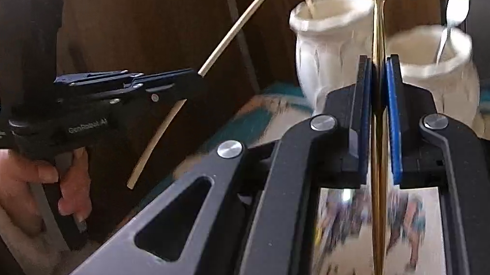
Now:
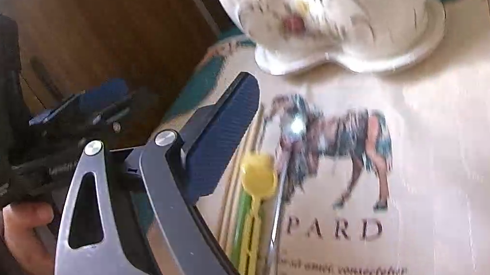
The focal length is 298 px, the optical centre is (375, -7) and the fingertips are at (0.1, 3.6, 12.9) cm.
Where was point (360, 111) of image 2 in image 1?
[401, 194]
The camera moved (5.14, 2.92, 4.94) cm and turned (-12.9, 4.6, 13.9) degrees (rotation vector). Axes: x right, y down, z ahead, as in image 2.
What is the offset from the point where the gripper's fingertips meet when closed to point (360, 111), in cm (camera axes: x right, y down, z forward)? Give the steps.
Same point in image 1: (401, 194)
Lens distortion: too large to triangulate
Depth ~ 20.7 cm
Right of the camera ~ -1.1 cm
Down from the camera ~ 8.8 cm
From the fingertips = (right, down, depth) - fingertips = (-1.1, 8.8, 20.7) - (0.1, 3.6, 12.9) = (-1.2, 5.2, 7.8) cm
Between the fingers? no
